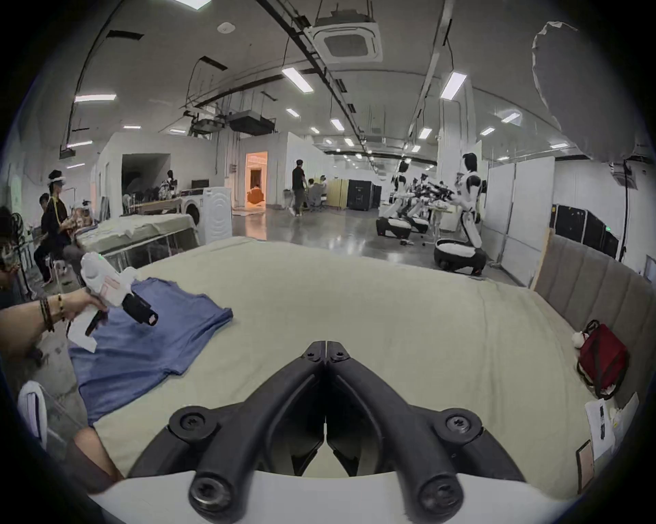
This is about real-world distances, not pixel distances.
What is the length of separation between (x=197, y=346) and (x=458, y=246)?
2.58 metres

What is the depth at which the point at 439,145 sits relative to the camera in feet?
14.79

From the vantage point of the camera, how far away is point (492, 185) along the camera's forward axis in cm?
265.2

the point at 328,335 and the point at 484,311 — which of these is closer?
the point at 328,335

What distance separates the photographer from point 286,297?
1.874 feet

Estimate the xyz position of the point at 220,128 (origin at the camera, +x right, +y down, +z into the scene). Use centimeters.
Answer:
(-418.5, -519.5, 559.0)

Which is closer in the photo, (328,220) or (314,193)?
(328,220)

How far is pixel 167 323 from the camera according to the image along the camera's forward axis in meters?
0.37

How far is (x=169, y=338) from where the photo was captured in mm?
328

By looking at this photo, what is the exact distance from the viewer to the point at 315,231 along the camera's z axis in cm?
384.5

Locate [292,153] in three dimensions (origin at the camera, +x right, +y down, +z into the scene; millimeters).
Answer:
(-1355, -4097, 6493)

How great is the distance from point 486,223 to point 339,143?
6.87m

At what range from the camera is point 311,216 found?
18.729 feet

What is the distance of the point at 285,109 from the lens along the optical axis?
6523 mm

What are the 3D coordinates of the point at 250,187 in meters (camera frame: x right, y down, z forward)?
(-3.249, -3.135, 7.312)

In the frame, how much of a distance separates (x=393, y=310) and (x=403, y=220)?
341.2cm

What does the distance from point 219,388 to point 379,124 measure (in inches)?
378.73

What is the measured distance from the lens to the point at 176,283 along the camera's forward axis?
565 millimetres

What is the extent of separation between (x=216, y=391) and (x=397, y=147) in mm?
9135

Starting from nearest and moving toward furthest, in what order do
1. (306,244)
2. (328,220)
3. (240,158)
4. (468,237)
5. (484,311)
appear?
(484,311)
(468,237)
(306,244)
(328,220)
(240,158)

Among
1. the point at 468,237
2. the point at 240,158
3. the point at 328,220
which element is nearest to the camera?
the point at 468,237

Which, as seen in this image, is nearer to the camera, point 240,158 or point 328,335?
point 328,335

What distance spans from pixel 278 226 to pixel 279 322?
3.90m
